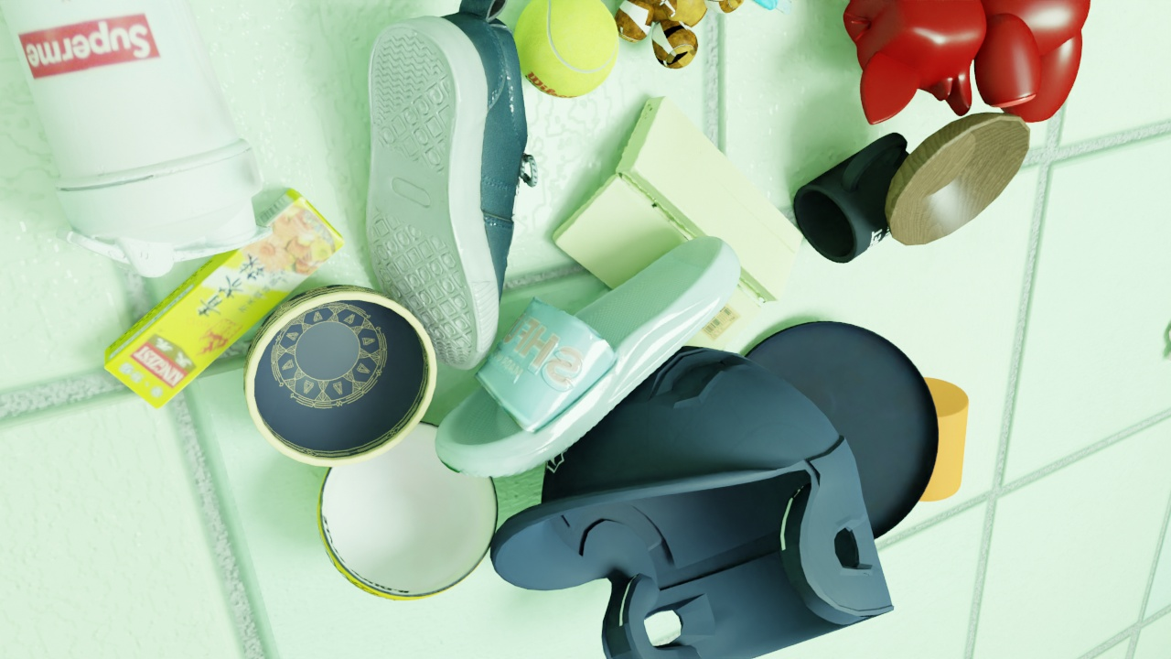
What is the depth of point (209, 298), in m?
0.483
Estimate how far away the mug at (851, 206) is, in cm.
66.4
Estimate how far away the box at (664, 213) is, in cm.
63.5
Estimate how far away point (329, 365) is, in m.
0.496
